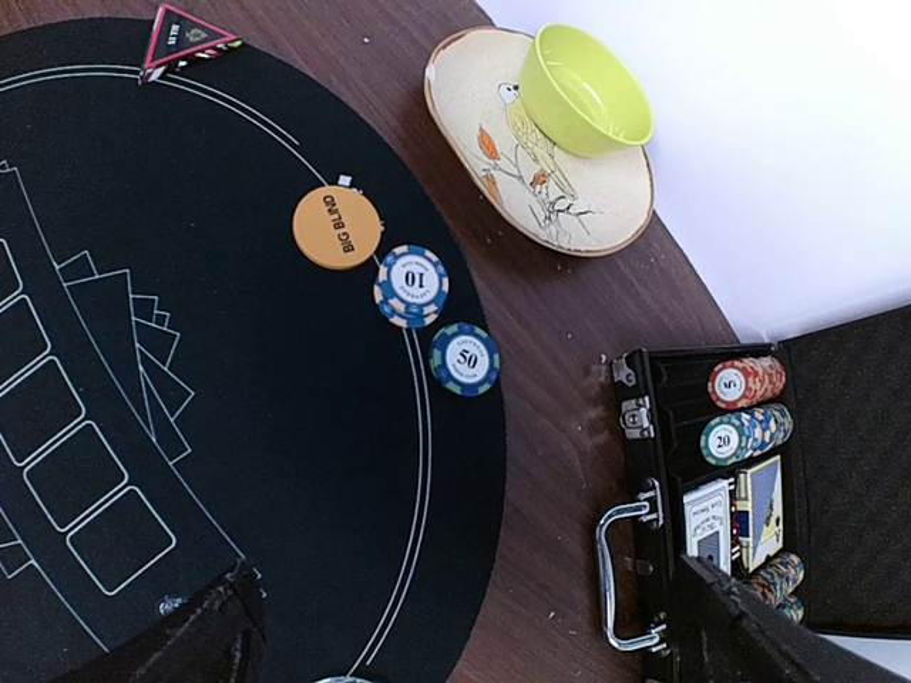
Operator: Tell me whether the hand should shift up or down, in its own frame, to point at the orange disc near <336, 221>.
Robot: Up
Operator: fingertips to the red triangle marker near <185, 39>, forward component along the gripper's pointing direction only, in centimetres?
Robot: 20.8 centimetres
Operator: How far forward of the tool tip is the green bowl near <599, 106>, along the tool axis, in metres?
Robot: 0.331 metres
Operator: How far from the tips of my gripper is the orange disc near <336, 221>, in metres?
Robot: 0.206 metres
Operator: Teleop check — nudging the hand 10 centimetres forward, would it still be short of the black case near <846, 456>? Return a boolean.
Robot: True
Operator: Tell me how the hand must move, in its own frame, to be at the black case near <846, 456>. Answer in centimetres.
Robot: 34.2 centimetres to the right, 14.3 centimetres down, 19.8 centimetres forward
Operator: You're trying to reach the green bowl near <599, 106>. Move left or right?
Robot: Right
